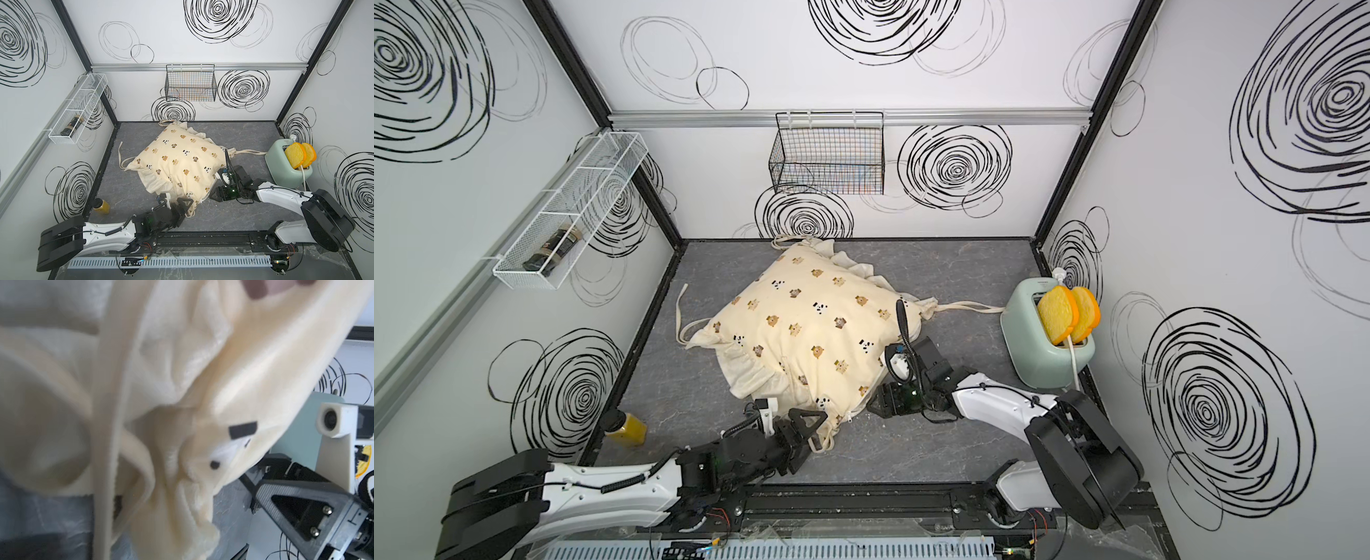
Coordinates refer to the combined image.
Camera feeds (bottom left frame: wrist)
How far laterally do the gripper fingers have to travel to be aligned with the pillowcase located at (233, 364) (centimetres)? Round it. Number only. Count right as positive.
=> +1
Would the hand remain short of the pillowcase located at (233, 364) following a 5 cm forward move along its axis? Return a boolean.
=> false
